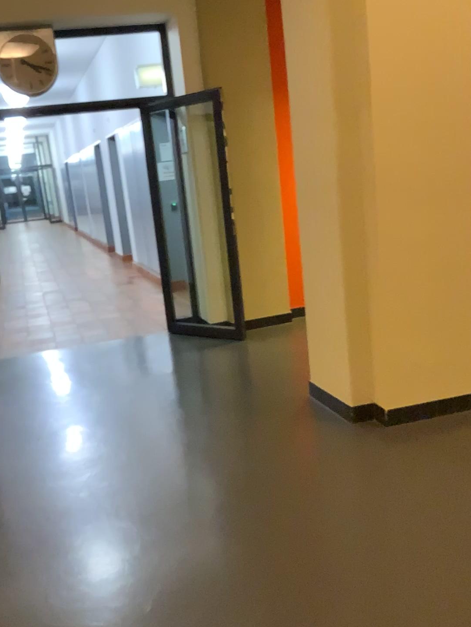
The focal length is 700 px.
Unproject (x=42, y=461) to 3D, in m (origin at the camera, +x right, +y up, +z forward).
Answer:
(-1.02, -0.79, 3.63)

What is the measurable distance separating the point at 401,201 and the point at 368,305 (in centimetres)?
54

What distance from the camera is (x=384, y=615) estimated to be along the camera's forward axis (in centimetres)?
217

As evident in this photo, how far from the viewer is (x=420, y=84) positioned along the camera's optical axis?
11.1 ft

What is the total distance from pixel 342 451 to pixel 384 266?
94cm

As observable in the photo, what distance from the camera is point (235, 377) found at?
15.6 ft

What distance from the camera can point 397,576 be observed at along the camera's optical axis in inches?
93.3

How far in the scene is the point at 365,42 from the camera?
3.27m

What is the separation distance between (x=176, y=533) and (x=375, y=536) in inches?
30.5

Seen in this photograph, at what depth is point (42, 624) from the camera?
89.2 inches

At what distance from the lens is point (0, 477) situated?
137 inches

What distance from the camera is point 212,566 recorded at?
2522 millimetres

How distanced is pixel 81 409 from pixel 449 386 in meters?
2.21

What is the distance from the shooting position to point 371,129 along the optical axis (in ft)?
11.0

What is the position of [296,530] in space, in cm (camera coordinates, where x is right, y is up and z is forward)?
(24, -85, 272)

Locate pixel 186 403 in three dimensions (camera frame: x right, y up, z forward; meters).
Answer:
(-0.31, -0.56, 4.33)

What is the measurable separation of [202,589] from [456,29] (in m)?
2.78
